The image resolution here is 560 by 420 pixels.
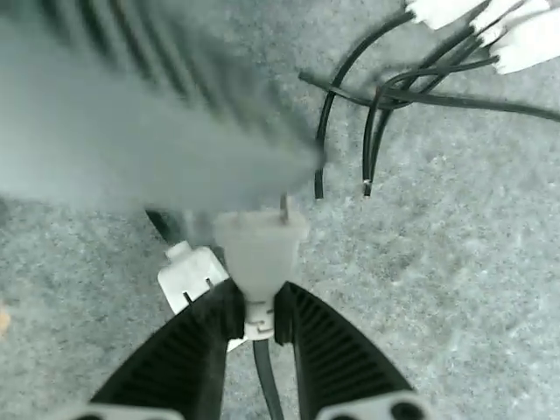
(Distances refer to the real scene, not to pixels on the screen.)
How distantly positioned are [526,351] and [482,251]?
0.060 metres

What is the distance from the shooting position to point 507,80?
0.241 m

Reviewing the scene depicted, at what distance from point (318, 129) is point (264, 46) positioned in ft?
0.179

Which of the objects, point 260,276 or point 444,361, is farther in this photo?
point 444,361

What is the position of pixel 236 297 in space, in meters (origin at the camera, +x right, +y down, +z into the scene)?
(-0.015, 0.024, 0.110)

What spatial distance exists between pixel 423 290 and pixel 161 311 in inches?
5.44

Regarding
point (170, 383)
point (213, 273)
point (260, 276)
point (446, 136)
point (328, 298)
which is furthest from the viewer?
point (446, 136)

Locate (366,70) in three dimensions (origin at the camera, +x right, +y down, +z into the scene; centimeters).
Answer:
(4.3, -8.1, 22.7)

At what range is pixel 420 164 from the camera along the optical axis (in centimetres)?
22.6

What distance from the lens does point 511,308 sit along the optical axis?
0.223 metres

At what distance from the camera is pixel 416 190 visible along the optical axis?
0.223 m

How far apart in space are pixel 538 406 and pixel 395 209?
13.5cm

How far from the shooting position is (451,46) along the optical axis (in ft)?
0.766

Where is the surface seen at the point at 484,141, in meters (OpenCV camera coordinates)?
(0.114, -0.041, 0.233)

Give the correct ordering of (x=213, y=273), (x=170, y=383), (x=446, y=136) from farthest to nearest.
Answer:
(x=446, y=136) > (x=213, y=273) > (x=170, y=383)

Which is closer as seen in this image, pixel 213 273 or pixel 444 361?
pixel 213 273

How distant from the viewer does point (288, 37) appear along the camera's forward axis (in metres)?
0.222

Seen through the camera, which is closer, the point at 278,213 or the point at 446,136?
the point at 278,213

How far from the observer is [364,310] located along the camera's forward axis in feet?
0.692

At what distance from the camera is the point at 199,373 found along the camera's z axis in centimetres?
8.7

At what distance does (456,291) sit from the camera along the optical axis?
0.719 feet

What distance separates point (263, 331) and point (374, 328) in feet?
0.354

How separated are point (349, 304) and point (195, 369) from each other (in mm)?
134
